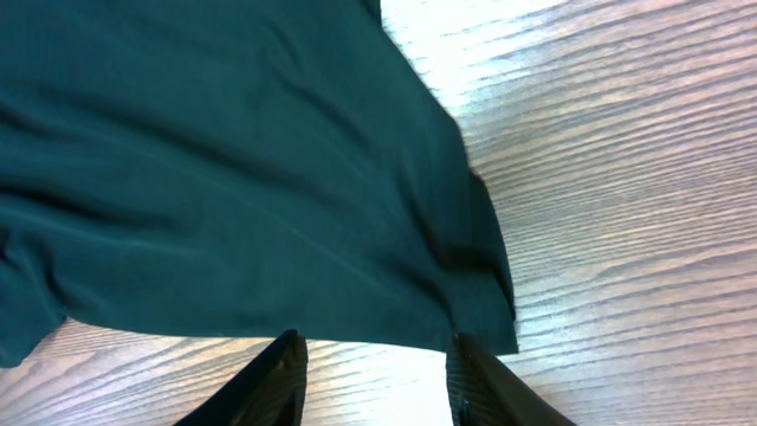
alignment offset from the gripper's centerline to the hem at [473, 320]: right: 64 millimetres; down: 97 millimetres
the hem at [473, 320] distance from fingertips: 172 millimetres
